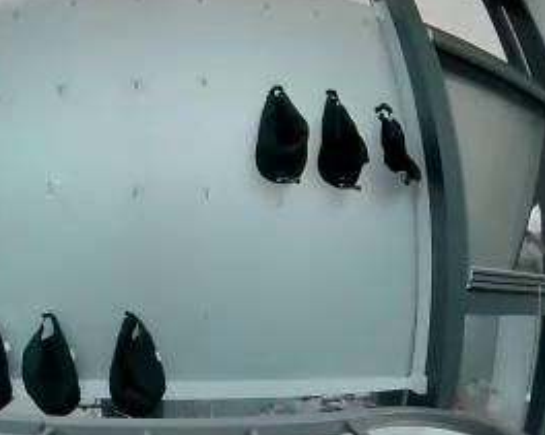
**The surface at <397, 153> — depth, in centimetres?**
92

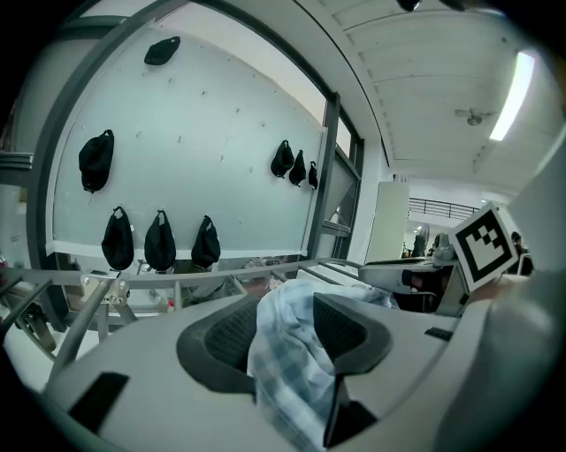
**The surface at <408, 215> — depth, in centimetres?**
128

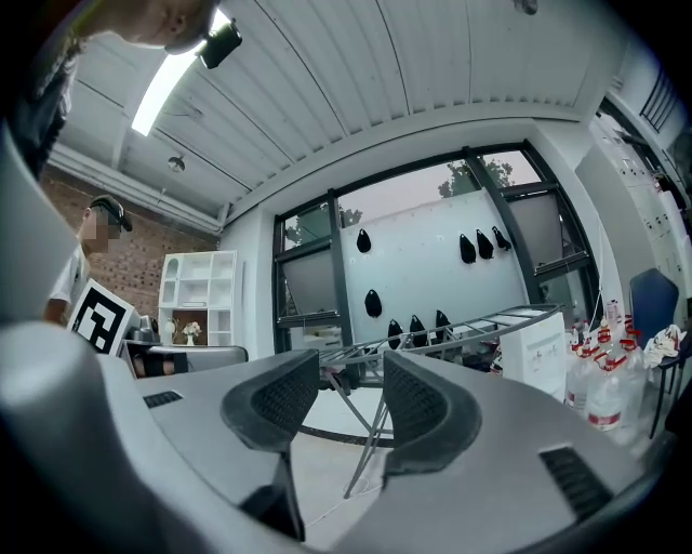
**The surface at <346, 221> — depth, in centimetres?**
183

